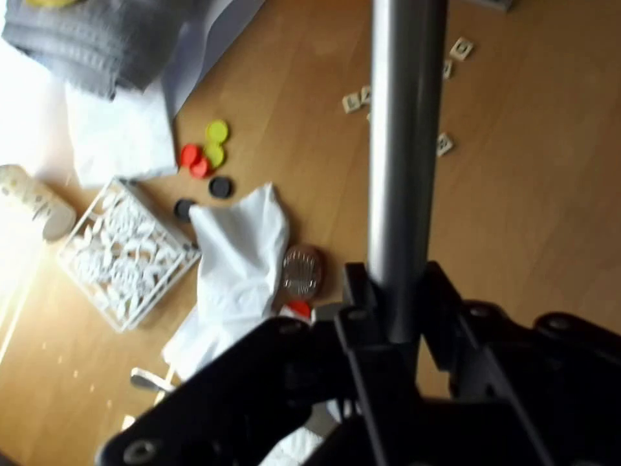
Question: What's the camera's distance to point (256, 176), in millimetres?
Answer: 619

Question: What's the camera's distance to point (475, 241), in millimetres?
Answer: 536

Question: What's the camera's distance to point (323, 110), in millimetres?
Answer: 592

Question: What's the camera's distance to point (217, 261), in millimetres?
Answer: 617

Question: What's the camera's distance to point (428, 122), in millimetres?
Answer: 134

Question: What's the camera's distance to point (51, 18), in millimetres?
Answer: 598

